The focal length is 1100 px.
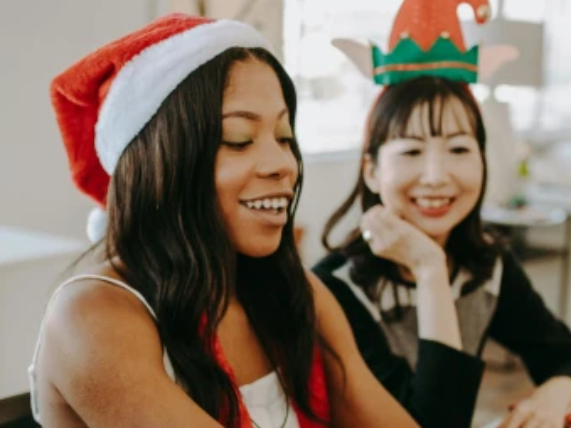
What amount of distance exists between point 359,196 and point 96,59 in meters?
0.80

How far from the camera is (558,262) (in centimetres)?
560

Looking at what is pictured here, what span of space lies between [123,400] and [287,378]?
0.35 meters

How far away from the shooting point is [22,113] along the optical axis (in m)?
3.54

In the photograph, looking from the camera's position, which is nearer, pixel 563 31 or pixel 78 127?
pixel 78 127

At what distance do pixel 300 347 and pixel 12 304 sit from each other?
1621mm

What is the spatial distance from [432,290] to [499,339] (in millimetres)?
358

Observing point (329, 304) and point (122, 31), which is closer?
point (329, 304)

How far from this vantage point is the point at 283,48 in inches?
193

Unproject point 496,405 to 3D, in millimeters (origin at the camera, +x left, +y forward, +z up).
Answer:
(-826, 4341, -753)

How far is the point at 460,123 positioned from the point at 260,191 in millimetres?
613

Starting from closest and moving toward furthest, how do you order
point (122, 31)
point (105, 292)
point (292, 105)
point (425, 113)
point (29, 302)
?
point (105, 292) → point (292, 105) → point (425, 113) → point (29, 302) → point (122, 31)

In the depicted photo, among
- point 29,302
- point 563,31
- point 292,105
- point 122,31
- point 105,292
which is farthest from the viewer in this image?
point 563,31

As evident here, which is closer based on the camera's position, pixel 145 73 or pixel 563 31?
pixel 145 73

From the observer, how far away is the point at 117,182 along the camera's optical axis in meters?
1.43

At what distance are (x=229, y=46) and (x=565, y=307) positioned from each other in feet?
14.4

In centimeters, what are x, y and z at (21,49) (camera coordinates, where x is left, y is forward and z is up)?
(85, 351, 53)

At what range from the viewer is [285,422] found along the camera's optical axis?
150 centimetres

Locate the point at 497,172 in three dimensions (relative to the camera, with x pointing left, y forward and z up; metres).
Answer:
(-0.99, 5.25, 0.19)

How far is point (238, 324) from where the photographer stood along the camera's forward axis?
1548mm

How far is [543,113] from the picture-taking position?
7373 mm

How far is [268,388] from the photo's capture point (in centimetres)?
151

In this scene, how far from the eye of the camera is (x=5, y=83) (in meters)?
3.47
